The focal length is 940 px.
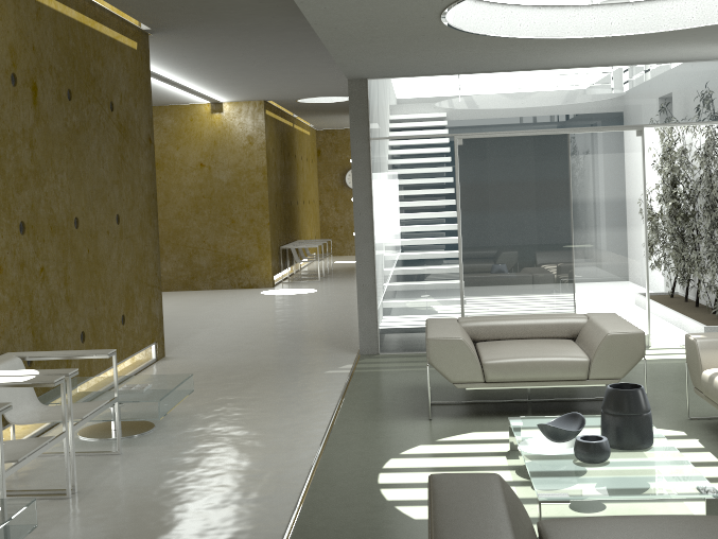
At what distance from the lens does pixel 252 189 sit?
16.4 metres

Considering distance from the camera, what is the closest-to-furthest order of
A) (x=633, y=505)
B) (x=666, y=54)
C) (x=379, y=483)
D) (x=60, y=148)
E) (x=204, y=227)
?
(x=633, y=505) → (x=379, y=483) → (x=60, y=148) → (x=666, y=54) → (x=204, y=227)

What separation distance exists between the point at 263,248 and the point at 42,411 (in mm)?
10896

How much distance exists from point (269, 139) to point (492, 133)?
8.41m

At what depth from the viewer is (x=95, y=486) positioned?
5337mm

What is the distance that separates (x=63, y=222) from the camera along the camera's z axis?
7.06 metres

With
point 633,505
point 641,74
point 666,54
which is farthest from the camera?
point 641,74

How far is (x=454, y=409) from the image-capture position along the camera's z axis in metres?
6.85

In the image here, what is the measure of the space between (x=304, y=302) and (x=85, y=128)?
268 inches

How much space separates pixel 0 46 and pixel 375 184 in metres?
4.04

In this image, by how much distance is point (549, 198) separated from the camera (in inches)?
355

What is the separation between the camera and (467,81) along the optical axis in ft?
29.6

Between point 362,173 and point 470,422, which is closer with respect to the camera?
point 470,422

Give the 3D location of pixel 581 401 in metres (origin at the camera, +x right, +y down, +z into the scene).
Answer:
(1.62, 0.96, 6.91)

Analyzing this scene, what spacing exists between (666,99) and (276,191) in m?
9.55

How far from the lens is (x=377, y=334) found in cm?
929

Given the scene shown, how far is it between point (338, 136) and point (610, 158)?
15.7 m

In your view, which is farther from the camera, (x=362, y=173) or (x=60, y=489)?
(x=362, y=173)

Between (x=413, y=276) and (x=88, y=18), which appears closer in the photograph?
(x=88, y=18)

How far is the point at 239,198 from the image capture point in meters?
16.5

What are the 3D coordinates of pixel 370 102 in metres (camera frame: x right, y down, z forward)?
(0.11, -1.63, 9.10)

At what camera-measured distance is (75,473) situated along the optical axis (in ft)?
17.2

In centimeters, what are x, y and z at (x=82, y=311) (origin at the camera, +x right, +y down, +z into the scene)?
(-218, 33, 741)
